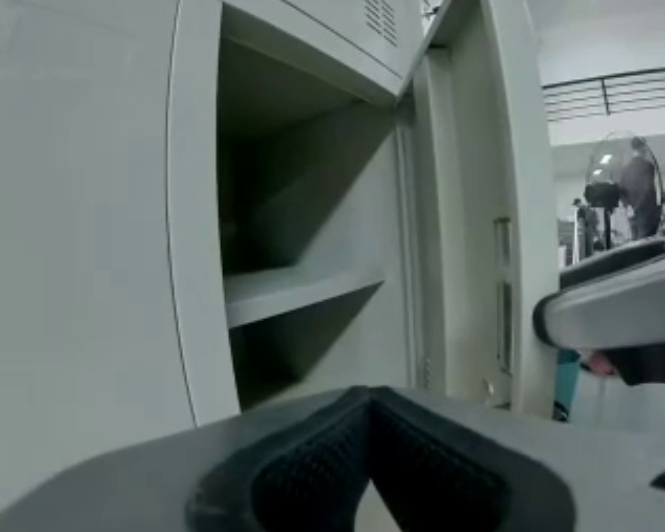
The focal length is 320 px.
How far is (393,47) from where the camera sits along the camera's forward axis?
1.097 feet

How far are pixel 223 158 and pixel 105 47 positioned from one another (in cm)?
49.4

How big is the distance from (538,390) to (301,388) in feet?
1.466

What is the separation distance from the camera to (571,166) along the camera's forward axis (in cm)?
446.4

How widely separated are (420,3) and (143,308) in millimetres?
538

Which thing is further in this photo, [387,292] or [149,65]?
[387,292]

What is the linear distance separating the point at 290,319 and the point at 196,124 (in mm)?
424

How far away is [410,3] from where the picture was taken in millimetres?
371

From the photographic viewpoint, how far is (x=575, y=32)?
12.595 ft

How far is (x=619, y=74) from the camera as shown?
3.521 meters

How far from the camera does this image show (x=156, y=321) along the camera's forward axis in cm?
15.8

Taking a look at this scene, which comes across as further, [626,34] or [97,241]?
[626,34]

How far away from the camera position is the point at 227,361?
19.0 cm

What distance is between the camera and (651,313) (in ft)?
0.306

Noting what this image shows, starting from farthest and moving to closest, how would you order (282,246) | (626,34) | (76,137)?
(626,34), (282,246), (76,137)

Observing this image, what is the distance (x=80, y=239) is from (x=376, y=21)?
368 millimetres

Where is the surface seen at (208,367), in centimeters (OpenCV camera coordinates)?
(-7.3, 6.1, 18.1)

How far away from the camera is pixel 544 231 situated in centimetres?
13.6

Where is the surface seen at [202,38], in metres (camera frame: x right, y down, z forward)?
(-0.084, -0.138, 0.162)

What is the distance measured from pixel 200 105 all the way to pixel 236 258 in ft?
1.583

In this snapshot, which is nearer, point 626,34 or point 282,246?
point 282,246

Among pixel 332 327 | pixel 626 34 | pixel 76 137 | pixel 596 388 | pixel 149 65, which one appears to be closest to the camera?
pixel 76 137

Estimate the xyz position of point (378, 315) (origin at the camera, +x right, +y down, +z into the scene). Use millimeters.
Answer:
(64, 70, 439)
